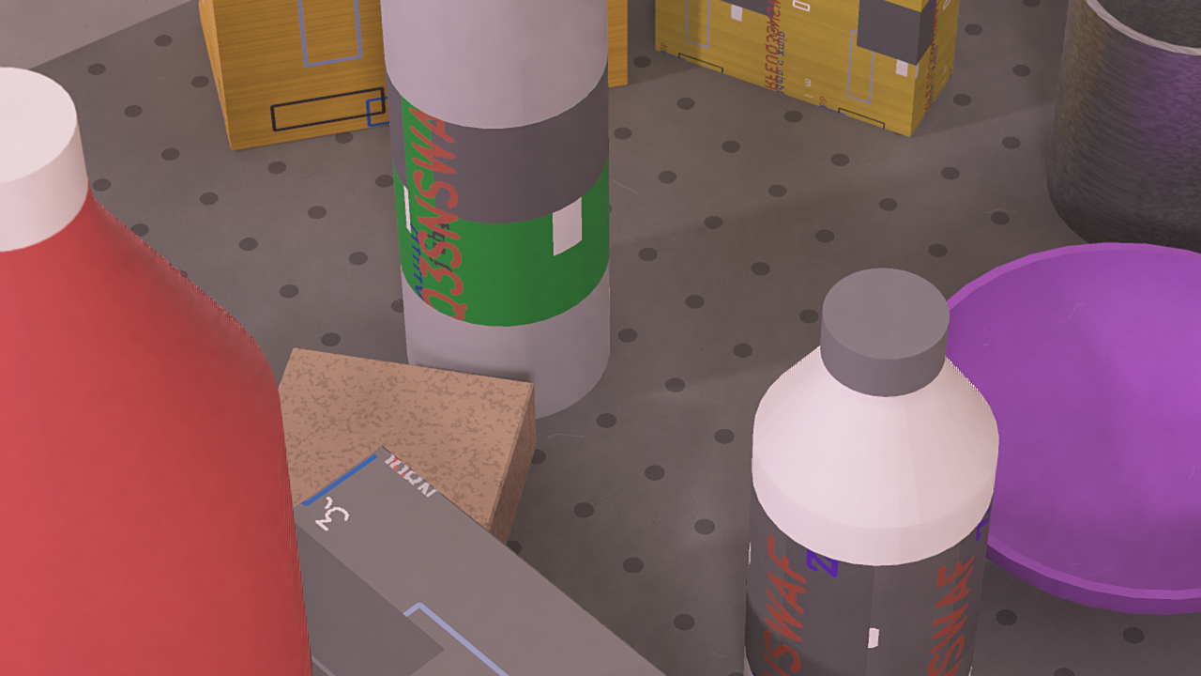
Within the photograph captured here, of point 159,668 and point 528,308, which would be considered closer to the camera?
point 159,668

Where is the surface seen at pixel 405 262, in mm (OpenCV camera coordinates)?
(-55, -21, 895)

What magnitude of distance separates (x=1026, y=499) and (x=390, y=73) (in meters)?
0.215

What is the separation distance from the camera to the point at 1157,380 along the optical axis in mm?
918

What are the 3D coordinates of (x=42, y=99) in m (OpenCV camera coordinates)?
(-0.097, -0.041, 0.552)

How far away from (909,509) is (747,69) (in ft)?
0.931

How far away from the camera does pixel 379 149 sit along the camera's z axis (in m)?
0.998

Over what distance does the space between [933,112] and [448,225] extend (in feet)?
0.685

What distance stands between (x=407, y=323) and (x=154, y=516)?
0.344 metres

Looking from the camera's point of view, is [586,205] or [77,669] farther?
[586,205]

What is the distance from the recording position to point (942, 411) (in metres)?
0.760

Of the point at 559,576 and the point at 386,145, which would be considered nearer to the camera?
the point at 559,576

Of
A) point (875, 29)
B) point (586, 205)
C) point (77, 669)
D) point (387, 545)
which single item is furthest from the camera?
point (875, 29)

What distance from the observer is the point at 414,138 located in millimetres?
850

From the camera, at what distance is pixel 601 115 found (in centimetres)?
85.8

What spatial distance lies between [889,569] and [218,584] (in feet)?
0.750

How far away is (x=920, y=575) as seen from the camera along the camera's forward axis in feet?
2.549

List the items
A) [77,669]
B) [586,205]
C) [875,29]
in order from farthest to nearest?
[875,29]
[586,205]
[77,669]

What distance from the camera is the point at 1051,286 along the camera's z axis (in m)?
0.917

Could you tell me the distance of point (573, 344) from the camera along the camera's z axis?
0.905 metres

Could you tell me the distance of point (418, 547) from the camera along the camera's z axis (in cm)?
79.9

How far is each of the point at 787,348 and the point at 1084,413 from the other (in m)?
0.089

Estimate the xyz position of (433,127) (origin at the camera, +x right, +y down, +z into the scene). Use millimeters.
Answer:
(-44, -56, 841)
